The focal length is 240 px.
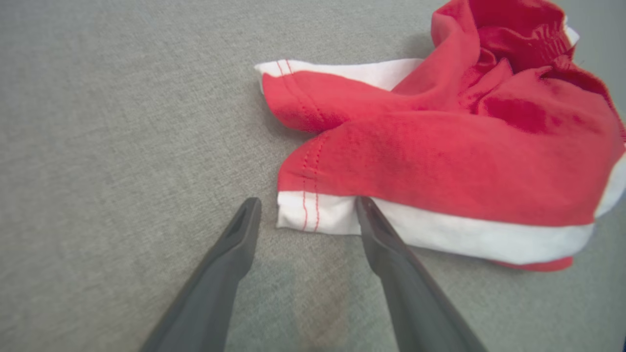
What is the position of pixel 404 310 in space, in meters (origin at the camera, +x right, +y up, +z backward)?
(0.024, -0.032, -0.061)

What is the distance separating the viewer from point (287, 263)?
0.097 metres

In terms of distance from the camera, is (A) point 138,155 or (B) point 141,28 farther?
(B) point 141,28

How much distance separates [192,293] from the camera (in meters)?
0.062

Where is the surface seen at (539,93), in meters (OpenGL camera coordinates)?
(0.147, 0.060, -0.148)

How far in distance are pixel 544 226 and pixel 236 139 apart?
0.145m

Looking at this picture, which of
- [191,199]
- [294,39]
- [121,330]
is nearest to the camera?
[121,330]

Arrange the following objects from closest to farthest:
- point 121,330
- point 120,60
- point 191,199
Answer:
point 121,330 < point 191,199 < point 120,60

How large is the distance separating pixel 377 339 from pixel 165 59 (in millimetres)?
169

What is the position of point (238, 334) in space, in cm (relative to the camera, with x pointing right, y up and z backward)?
(-2.6, -5.1, -8.2)

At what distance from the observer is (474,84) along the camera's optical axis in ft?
0.529

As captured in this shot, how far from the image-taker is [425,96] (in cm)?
11.7

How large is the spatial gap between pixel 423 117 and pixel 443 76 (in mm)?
45

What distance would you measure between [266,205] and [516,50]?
0.727 ft

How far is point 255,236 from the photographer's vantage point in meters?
0.089

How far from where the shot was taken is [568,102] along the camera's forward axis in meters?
0.139

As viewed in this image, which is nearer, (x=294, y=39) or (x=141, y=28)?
(x=141, y=28)

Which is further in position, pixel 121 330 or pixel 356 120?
pixel 356 120

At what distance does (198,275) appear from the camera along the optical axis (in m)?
0.067

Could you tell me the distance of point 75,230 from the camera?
80 mm

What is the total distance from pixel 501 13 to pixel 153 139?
9.81 inches

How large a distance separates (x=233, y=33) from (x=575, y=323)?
0.290 m

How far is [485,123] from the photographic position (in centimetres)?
11.7
